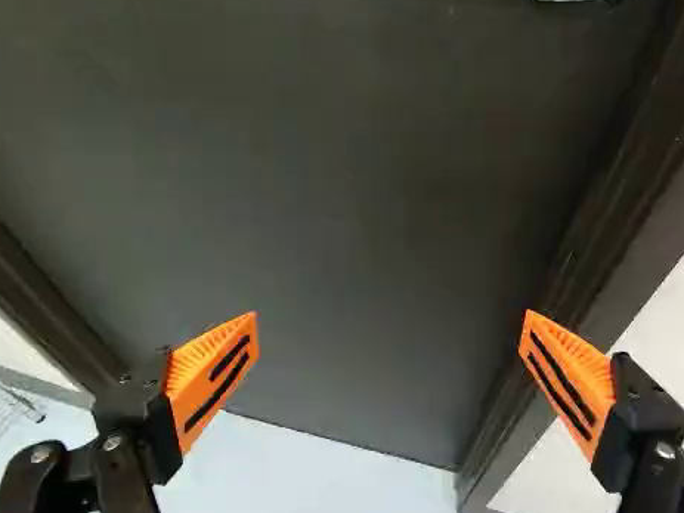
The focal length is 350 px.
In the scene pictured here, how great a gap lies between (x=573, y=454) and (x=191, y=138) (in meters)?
0.701

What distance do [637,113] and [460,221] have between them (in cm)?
18.6

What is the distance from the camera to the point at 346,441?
0.900 metres

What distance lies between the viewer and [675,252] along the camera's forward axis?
0.243 m

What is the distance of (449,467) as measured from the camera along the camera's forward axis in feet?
2.733

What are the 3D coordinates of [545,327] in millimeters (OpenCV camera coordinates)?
(93, 32, 153)

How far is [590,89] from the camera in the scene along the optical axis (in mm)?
259

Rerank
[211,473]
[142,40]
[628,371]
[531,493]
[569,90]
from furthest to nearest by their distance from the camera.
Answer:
[211,473]
[531,493]
[142,40]
[569,90]
[628,371]

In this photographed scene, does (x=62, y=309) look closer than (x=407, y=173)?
No

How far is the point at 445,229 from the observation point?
15.62 inches

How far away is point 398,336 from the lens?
0.556m

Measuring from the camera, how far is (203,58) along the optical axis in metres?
0.353

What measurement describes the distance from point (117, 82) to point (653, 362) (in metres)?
0.663

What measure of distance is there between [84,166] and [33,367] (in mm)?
737

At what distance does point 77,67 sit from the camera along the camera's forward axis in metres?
0.410

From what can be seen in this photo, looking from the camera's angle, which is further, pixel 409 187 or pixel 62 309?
pixel 62 309

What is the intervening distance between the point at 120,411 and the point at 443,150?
1.027 feet

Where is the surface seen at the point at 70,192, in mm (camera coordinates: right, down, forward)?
(-405, -97, 567)

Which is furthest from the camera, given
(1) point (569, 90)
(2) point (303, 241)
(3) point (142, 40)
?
(2) point (303, 241)

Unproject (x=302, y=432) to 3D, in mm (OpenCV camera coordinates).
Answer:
(-99, 449, 939)

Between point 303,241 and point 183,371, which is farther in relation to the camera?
point 303,241

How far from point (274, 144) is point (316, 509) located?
80.6 cm

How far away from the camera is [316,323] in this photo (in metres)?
0.598
